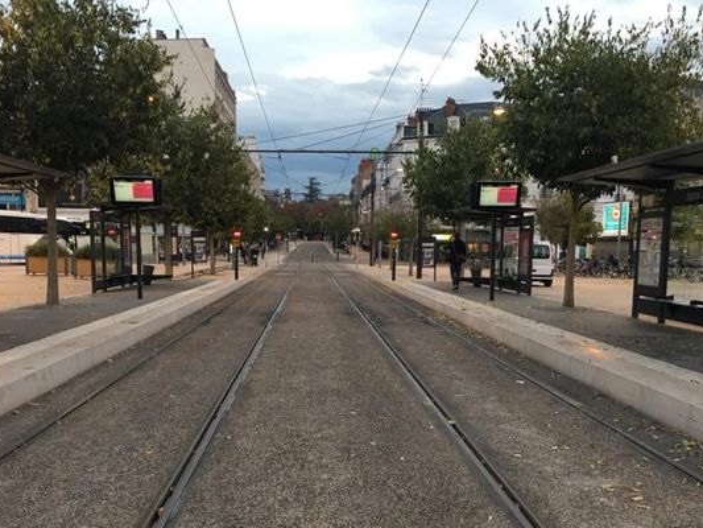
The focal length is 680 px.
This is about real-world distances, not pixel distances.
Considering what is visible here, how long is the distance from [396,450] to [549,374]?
163 inches

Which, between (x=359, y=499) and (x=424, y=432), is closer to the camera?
(x=359, y=499)

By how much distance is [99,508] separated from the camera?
4393 millimetres

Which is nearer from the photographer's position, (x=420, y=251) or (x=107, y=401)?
(x=107, y=401)

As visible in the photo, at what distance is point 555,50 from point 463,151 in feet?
47.8

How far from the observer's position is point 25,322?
12117 millimetres

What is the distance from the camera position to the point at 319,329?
542 inches

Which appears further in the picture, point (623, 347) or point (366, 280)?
point (366, 280)

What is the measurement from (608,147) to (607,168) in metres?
3.34

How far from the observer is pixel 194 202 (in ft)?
107

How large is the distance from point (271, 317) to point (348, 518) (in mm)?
11965

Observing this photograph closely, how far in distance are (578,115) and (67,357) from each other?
10943 mm

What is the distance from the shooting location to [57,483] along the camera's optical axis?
4837 millimetres

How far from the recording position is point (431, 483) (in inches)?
193

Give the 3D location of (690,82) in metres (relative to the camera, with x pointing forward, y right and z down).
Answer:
(14.89, 7.41, -3.97)

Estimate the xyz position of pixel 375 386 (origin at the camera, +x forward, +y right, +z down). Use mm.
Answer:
(8222, 287, 1481)

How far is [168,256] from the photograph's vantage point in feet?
104

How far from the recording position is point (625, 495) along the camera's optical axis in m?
4.73

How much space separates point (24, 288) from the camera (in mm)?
22788

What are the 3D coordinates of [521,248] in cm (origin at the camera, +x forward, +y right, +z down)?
(2140, 536, -48)

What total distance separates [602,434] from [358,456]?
2.34 metres

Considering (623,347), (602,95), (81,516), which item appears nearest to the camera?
(81,516)

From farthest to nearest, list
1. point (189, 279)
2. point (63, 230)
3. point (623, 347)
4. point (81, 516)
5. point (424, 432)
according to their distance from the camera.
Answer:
point (63, 230)
point (189, 279)
point (623, 347)
point (424, 432)
point (81, 516)
